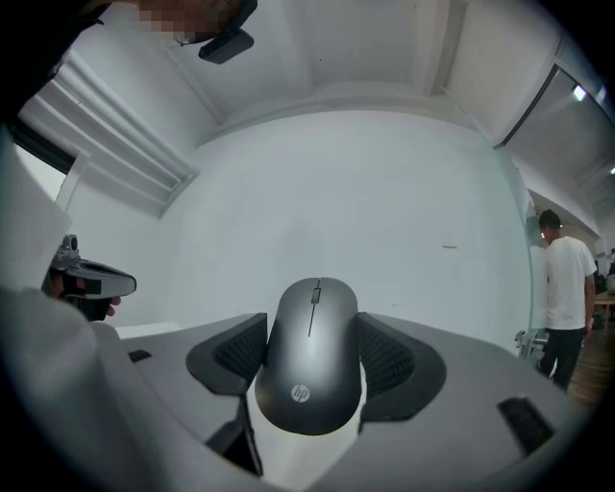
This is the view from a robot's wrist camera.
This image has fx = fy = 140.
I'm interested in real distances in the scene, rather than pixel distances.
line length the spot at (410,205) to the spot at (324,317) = 78.2 centimetres
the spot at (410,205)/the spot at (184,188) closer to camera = the spot at (410,205)
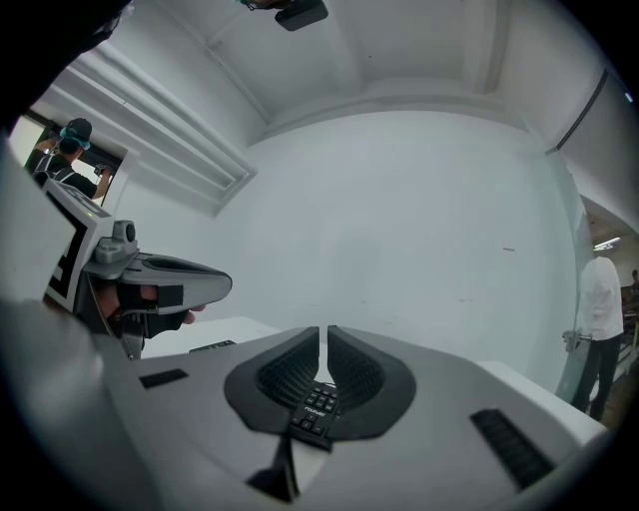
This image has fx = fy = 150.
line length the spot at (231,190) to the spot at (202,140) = 61.0 centimetres
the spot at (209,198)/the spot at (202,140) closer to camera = the spot at (202,140)
